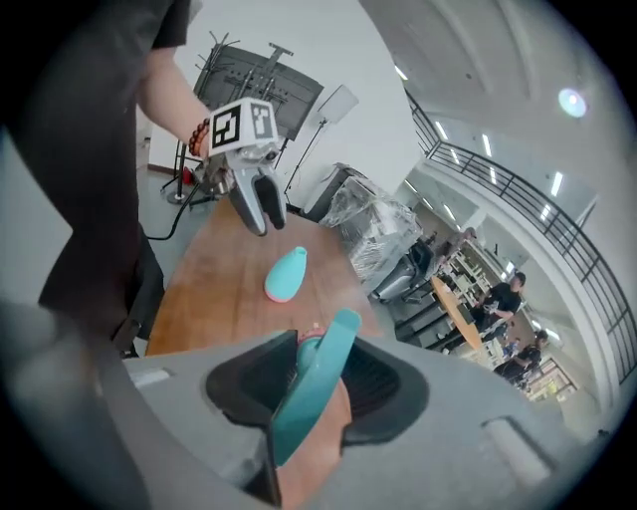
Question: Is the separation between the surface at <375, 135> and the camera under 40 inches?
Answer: no

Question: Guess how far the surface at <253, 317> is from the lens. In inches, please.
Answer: ~11.5 inches

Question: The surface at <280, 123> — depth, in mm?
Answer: ~1194 millimeters

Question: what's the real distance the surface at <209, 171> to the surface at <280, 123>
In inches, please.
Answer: ~62.5 inches

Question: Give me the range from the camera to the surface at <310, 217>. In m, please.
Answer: ~1.917 meters

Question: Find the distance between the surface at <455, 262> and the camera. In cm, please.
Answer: ~278.2 centimeters

